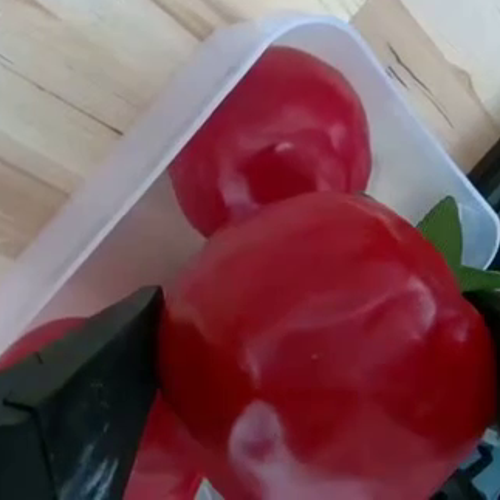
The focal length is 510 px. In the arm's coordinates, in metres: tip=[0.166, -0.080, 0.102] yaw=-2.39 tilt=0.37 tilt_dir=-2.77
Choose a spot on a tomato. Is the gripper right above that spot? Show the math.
Tomato: pixel (327, 349)
Spot straight below the gripper: (315, 309)
Gap right in the image ≈ -0.010 m (measured parallel to the ground, though from here the point appears right of the landing spot)
Gap up in the image ≈ 0.014 m (measured parallel to the ground, though from here the point appears below the landing spot)
Image right, in the arm's axes = (cos(yaw), sin(yaw)) = (cos(-2.39), sin(-2.39)) = (-0.731, -0.683)
Image up, in the arm's axes = (-sin(yaw), cos(yaw)) = (0.683, -0.731)
Move = gap right × image right + gap up × image up = -0.010 × (-0.731, -0.683) + 0.014 × (0.683, -0.731) = (0.017, -0.003) m
Goal = tip + move = (0.166, -0.080) + (0.017, -0.003) = (0.183, -0.083) m
Distance to move = √(0.017² + (-0.003)²) = 0.017 m
Lined up (within 0.02 m)? 0.017 < 0.02, so yes
